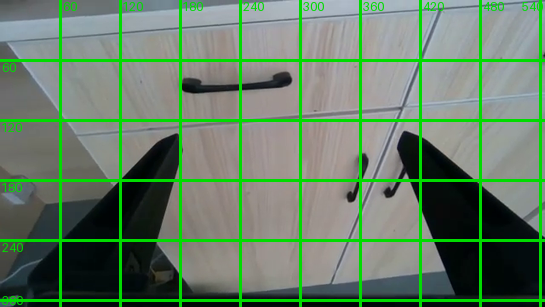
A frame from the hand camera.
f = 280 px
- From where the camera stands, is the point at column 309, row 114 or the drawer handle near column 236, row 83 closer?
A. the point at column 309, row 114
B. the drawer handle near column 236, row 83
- B. the drawer handle near column 236, row 83
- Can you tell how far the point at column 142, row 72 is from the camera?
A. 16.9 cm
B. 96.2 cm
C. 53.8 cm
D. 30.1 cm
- D. 30.1 cm
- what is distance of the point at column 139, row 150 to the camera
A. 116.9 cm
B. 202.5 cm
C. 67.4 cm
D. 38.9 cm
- D. 38.9 cm
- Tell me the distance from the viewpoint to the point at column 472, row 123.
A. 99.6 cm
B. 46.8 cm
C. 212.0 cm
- B. 46.8 cm
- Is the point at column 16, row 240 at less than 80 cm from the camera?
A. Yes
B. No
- B. No
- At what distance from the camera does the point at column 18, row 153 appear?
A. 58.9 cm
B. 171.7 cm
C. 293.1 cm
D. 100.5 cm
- D. 100.5 cm
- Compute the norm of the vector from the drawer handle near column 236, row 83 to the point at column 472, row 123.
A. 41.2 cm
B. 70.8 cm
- A. 41.2 cm
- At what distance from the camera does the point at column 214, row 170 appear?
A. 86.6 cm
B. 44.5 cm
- B. 44.5 cm
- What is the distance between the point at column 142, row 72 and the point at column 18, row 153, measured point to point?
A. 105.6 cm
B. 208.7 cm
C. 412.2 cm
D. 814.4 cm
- A. 105.6 cm
